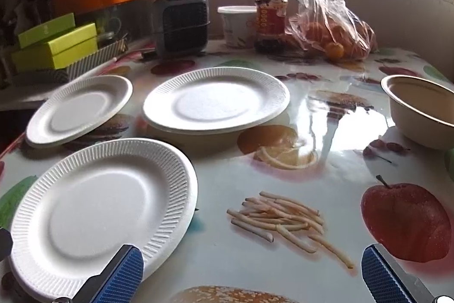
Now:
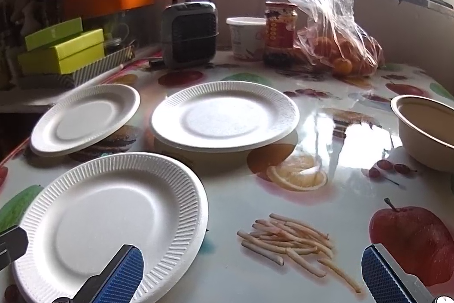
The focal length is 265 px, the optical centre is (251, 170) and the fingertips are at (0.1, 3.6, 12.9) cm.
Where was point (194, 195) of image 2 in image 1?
[184, 175]
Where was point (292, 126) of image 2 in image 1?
[282, 107]
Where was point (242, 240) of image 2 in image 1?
[231, 218]
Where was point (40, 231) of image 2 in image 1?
[34, 219]
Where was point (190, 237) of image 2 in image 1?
[179, 215]
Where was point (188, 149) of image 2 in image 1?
[179, 132]
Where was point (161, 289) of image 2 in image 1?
[150, 267]
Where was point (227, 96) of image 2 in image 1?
[218, 81]
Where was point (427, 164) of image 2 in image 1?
[420, 142]
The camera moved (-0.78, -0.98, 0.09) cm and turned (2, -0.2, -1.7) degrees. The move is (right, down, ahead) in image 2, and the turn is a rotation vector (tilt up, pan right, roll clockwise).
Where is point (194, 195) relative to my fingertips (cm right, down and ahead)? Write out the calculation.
In image 1: (184, 175)
Lens distortion: small
With the camera's turn undone = (184, 175) rotated by (-2, 0.2, 1.7) degrees = (185, 182)
Shift in y = 182 - 195 = -13 px
Pixels from centre = 182 - 170 = 12 px
Depth = (focal length * move down - pixels from centre * move ahead) / shift = (265 * (-0.98) - 12 * 0.09) / (-13) = (-259.7 - 1.08) / (-13) = -260.78 / (-13) = 20.1 cm
Right of the camera = (x - centre x) * depth / focal length = (194 - 251) * 20.1 / 265 = -4.3 cm
Down from the camera = (y - centre y) * depth / focal length = (195 - 170) * 20.1 / 265 = 1.9 cm
From the fingertips = (right, down, depth) - fingertips = (-4.3, 1.9, 20.1) - (0.1, 3.6, 12.9) = (-4.4, -1.7, 7.2) cm
Between the fingers? no
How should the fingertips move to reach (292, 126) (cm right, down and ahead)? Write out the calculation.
In image 1: (282, 107)
Lens distortion: small
With the camera's turn undone = (282, 107) rotated by (-2, 0.2, 1.7) degrees = (284, 118)
Shift in x = 284 - 292 = -8 px, too small to triangulate
Depth: about 27.7 cm
Right of the camera = (x - centre x) * depth / focal length = (292 - 251) * 27.7 / 265 = 4.3 cm
Down from the camera = (y - centre y) * depth / focal length = (126 - 170) * 27.7 / 265 = -4.6 cm
From the fingertips = (right, down, depth) - fingertips = (4.3, -4.6, 27.7) - (0.1, 3.6, 12.9) = (4.2, -8.2, 14.8) cm
Between the fingers? no
